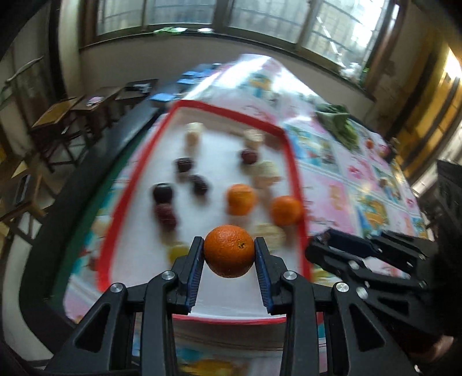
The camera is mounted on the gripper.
gripper opening for the orange at pixel (228, 245): 3.2cm
